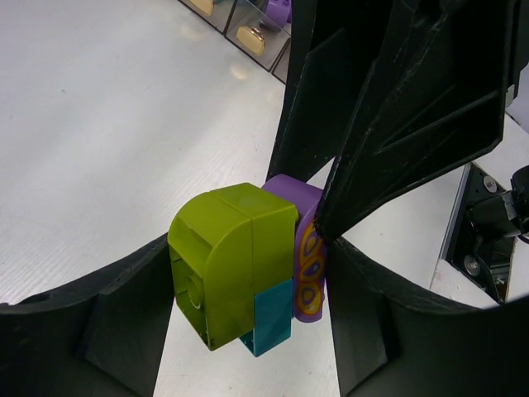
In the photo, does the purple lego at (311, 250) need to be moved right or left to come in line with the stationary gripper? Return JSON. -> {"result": "left"}
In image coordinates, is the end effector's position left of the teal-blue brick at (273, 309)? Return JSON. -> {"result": true}
